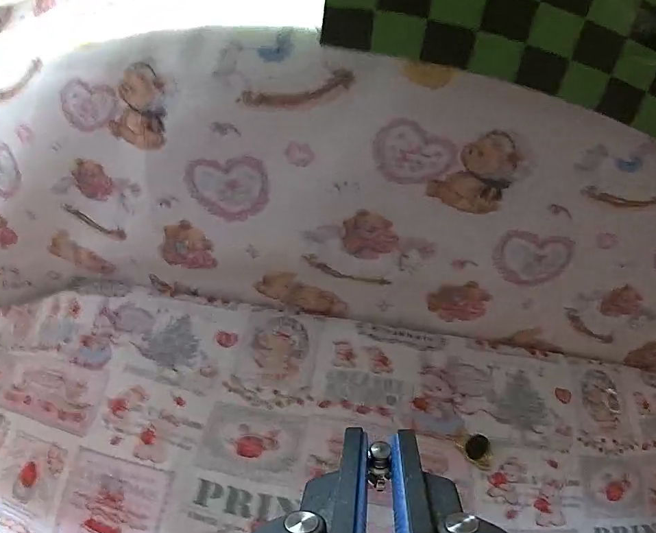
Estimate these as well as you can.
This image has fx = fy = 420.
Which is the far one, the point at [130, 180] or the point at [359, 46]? The point at [130, 180] is the more distant one.
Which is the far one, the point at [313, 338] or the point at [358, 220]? The point at [313, 338] is the more distant one.
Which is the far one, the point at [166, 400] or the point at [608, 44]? The point at [166, 400] is the more distant one.
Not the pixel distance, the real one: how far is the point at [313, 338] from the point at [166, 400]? Best guess: 3.0 inches.
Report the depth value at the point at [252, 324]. About 8.1 inches from the camera.
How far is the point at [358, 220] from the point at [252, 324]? roughly 3.1 inches
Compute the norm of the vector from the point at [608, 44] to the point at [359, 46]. ~2.6 inches
